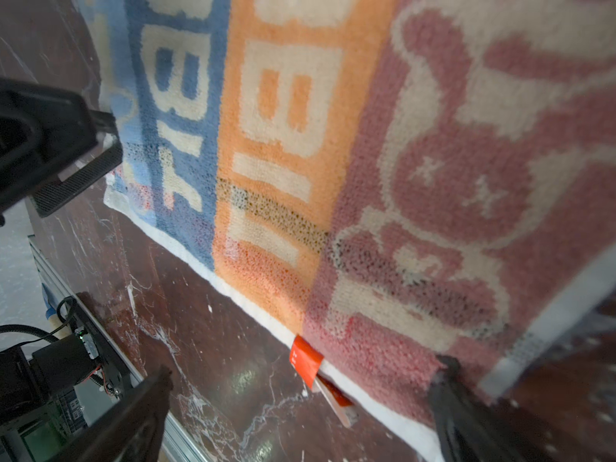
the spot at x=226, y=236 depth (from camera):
0.132 metres
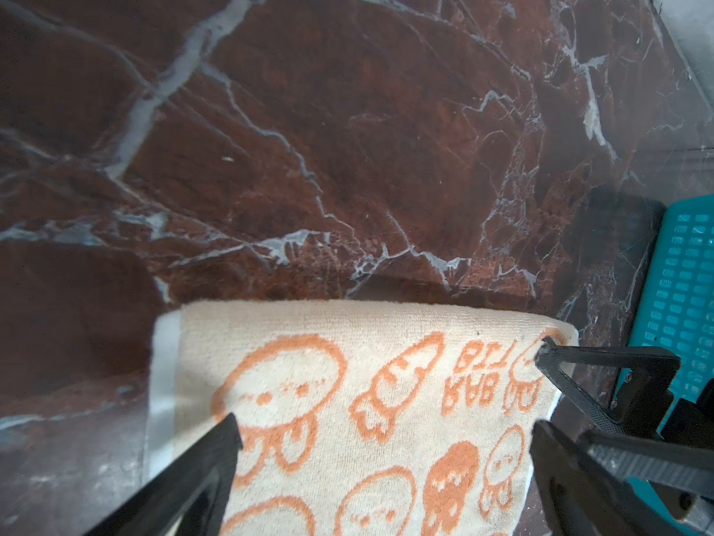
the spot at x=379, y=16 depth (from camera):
0.122 metres
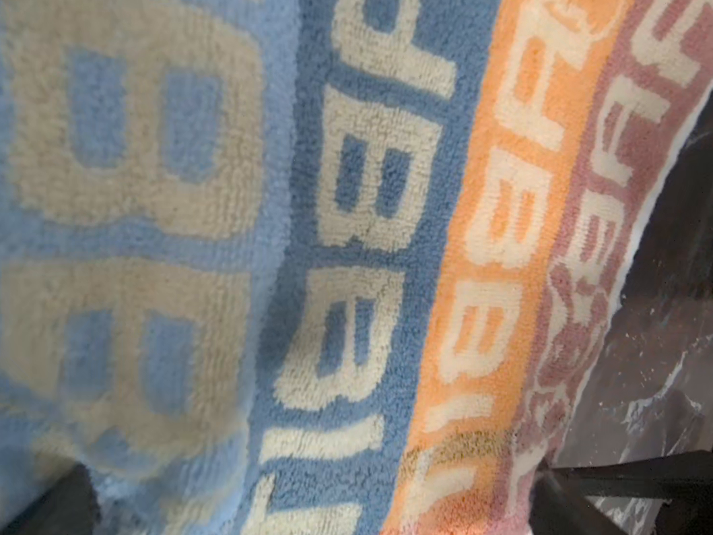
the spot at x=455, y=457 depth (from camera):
0.180 metres
